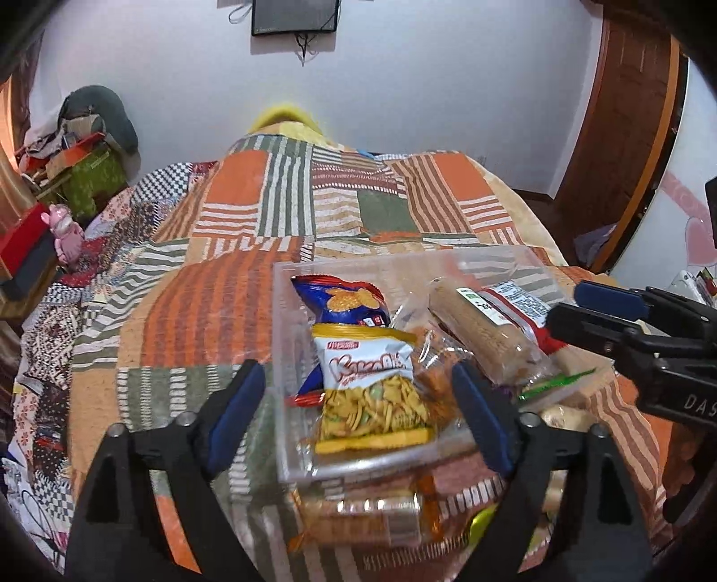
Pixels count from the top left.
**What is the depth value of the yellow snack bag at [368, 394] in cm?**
14.7cm

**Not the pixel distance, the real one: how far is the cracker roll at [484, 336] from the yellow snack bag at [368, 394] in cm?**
8.8cm

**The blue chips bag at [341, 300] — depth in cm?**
20.0cm

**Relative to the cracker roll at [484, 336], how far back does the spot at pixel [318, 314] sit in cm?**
2.6cm

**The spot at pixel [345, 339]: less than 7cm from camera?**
no

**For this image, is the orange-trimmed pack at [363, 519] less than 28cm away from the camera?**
yes

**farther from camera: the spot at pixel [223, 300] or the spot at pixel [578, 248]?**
the spot at pixel [578, 248]

